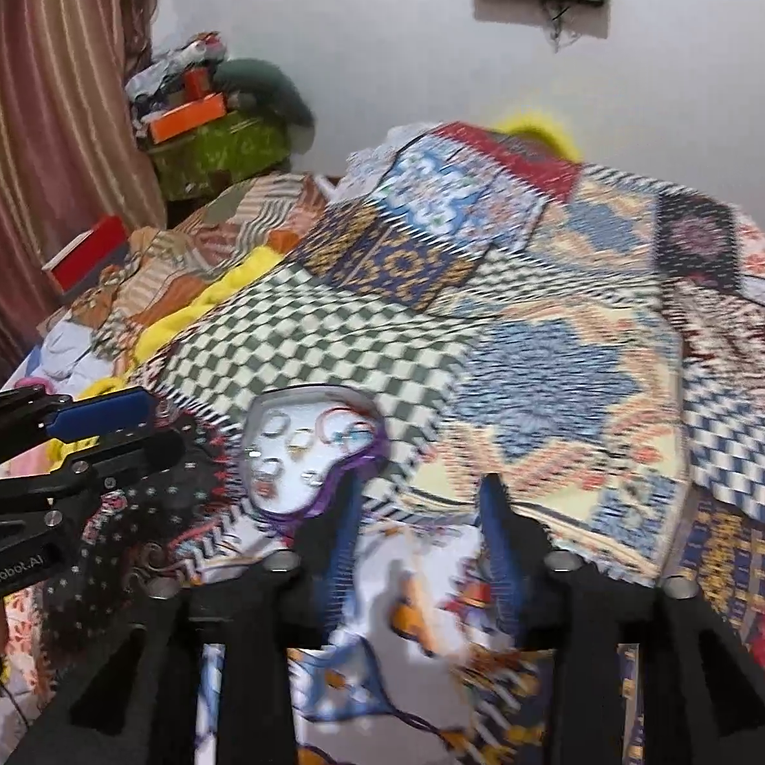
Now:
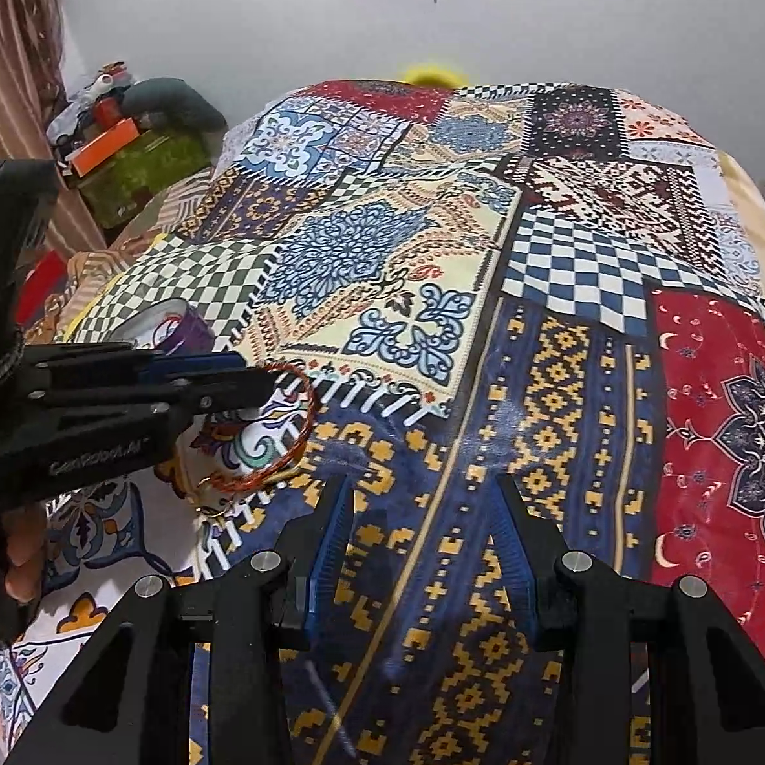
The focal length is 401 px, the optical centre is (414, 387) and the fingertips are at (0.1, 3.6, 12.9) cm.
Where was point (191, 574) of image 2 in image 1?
[459, 732]
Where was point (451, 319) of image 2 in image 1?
[663, 505]
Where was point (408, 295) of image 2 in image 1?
[637, 478]
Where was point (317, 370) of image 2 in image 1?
[565, 542]
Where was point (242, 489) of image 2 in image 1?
[504, 655]
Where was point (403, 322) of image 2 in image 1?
[633, 505]
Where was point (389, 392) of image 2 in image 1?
[624, 572]
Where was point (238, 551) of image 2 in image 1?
[521, 713]
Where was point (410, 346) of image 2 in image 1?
[636, 529]
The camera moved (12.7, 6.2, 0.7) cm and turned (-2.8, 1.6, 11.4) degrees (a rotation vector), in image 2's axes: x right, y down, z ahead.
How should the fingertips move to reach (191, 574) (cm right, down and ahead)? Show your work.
Same point in image 1: (459, 732)
Lens distortion: too large to triangulate
Estimated depth ≈ 12.2 cm
Right of the camera ≈ -8.4 cm
Down from the camera ≈ 7.0 cm
From the fingertips = (right, down, depth) - fingertips = (-8.4, 7.0, 12.2) - (0.1, 3.6, 12.9) = (-8.5, 3.4, -0.7) cm
Between the fingers? no
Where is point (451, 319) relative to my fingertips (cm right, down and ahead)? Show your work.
Same point in image 1: (663, 505)
Lens distortion: too large to triangulate
Estimated depth ≈ 18.9 cm
Right of the camera = (x - centre x) * depth / focal length = (451 - 414) * 18.9 / 401 = 1.7 cm
Down from the camera = (y - centre y) * depth / focal length = (319 - 387) * 18.9 / 401 = -3.2 cm
From the fingertips = (right, down, depth) - fingertips = (1.7, -3.2, 18.9) - (0.1, 3.6, 12.9) = (1.6, -6.8, 6.0) cm
Between the fingers? no
